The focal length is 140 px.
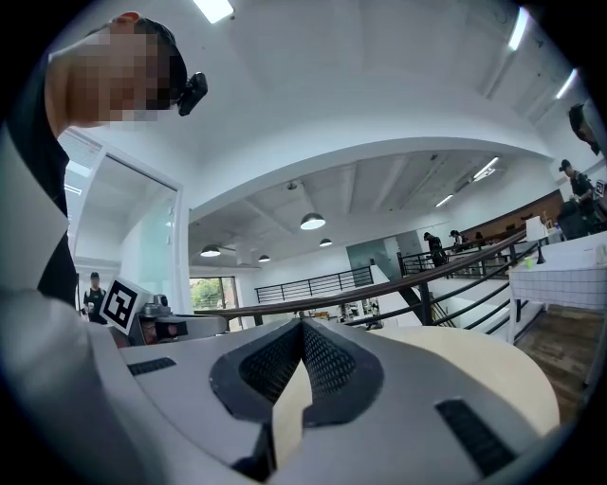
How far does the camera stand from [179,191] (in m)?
1.242

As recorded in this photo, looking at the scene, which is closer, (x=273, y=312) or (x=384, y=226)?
(x=273, y=312)

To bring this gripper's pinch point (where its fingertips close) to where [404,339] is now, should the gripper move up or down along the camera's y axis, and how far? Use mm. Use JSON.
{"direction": "down", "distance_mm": 421}

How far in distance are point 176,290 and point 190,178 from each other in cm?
128.1

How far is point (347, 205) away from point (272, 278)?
4.634 m

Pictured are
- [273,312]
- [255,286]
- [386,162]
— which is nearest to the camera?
[273,312]

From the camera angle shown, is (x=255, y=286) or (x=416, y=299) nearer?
(x=416, y=299)

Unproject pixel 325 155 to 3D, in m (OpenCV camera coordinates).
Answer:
(0.187, -0.768, 1.128)

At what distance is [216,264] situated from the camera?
4.636m

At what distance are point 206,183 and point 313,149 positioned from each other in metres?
1.256

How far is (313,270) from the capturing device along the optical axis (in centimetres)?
630.1

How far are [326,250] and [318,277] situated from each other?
1.238 metres

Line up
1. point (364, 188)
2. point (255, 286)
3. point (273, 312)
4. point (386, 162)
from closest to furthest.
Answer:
point (273, 312) < point (386, 162) < point (364, 188) < point (255, 286)

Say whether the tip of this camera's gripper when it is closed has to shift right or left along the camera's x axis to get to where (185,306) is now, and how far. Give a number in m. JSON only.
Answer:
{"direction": "left", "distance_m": 1.093}

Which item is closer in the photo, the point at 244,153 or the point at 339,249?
the point at 244,153

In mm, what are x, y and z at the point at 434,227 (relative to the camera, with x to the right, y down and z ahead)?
(6258, -767, 5459)

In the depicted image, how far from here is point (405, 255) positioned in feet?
18.588

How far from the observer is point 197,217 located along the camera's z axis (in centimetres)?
154.4

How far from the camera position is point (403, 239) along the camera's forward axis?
5770 mm

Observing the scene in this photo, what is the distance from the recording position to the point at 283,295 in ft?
21.101

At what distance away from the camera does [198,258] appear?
4.009 meters

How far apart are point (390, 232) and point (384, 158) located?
373.5 cm

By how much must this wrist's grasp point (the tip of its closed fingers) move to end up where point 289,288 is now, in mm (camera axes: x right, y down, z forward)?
(-664, 2018, 6339)

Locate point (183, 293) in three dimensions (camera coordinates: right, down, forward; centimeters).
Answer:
(-112.8, 46.3, 106.9)

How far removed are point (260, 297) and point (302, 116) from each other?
706.3 cm

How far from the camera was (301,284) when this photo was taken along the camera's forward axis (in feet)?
20.920

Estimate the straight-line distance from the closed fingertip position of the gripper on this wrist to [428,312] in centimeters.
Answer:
124.3
